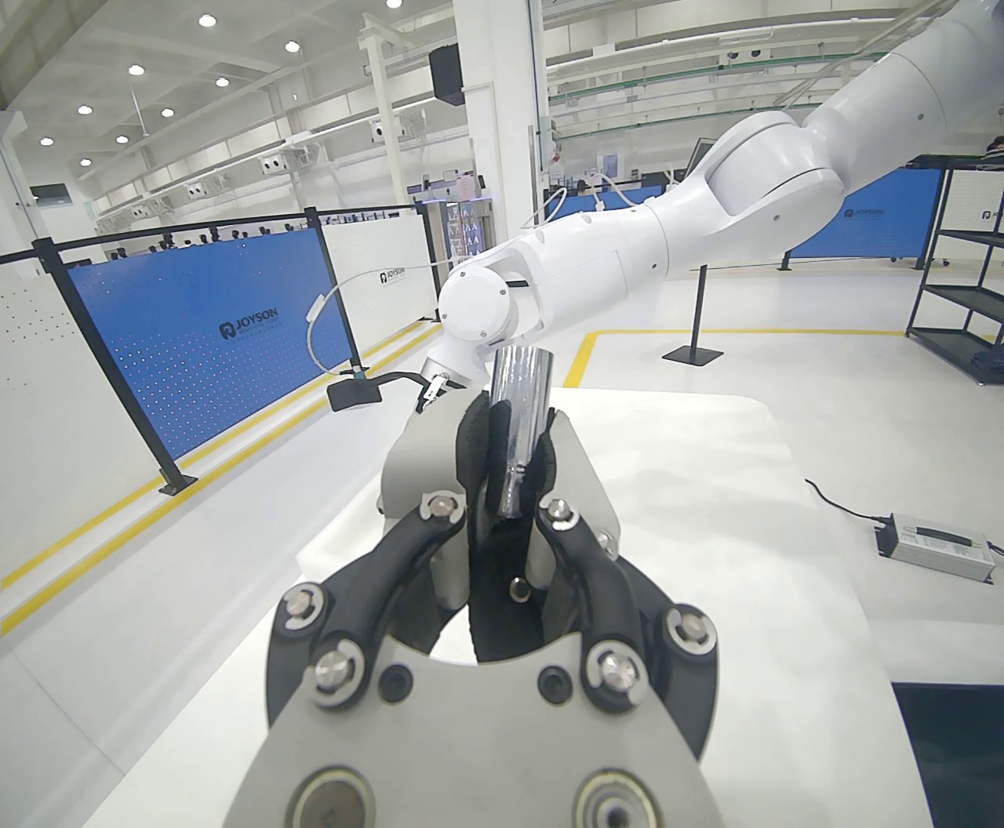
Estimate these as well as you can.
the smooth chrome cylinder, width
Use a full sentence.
The physical width of the smooth chrome cylinder comes out to 16 mm.
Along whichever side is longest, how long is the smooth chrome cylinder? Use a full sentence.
At its longest, the smooth chrome cylinder measures roughly 55 mm.
